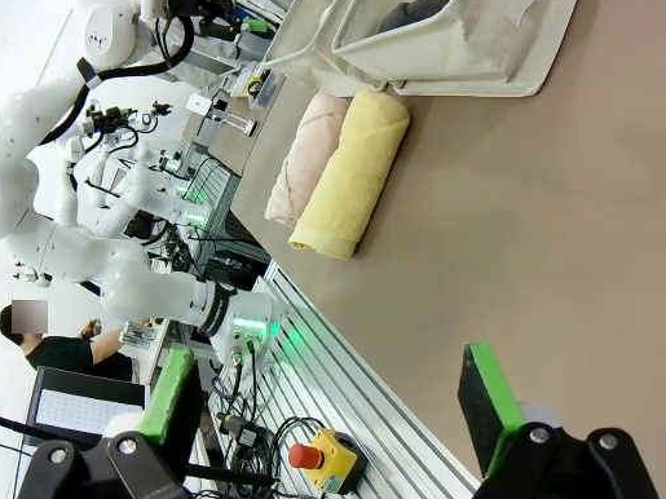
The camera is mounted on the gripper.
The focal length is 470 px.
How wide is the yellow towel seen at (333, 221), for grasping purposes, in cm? 7.2
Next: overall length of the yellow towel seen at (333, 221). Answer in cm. 20.9
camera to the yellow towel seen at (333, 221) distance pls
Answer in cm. 55.9
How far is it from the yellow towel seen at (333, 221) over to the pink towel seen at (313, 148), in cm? 18.4
